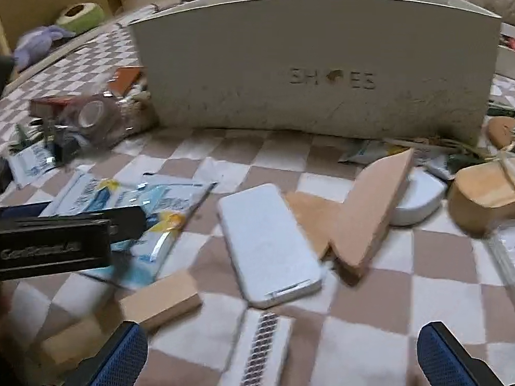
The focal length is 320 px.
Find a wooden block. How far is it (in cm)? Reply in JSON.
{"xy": [169, 297], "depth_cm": 14.5}
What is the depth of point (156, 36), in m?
0.227
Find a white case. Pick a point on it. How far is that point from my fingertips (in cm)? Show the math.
Where the fingertips would meet: pixel (286, 320), depth ≈ 12.9 cm
White case: pixel (276, 265), depth ≈ 15.8 cm
Ahead = object depth − fingertip depth = 15.8 − 12.9 = 2.9 cm
Right of the fingertips ≈ -0.5 cm
Down from the fingertips ≈ -2.0 cm
Distance = √(ahead² + right² + down²) = √(2.9² + (-0.5)² + (-2.0)²) = 3.6 cm
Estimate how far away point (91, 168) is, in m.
0.257
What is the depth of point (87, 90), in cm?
41.4
